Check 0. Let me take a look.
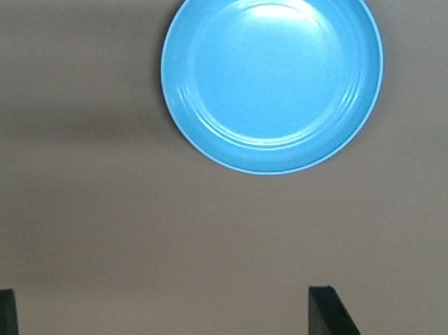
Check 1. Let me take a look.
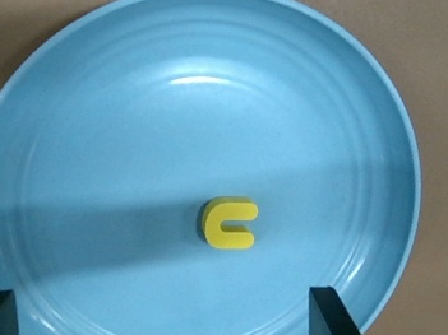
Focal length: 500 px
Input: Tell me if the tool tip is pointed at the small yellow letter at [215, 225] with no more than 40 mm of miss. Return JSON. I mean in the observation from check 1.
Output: {"estimate": true}
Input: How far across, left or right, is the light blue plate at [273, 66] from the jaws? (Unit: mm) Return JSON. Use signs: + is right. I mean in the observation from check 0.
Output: {"right_mm": 85}
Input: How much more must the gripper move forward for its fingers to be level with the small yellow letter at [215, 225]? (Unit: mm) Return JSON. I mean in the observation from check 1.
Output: {"estimate_mm": 60}
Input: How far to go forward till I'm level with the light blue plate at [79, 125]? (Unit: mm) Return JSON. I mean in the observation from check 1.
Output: {"estimate_mm": 51}
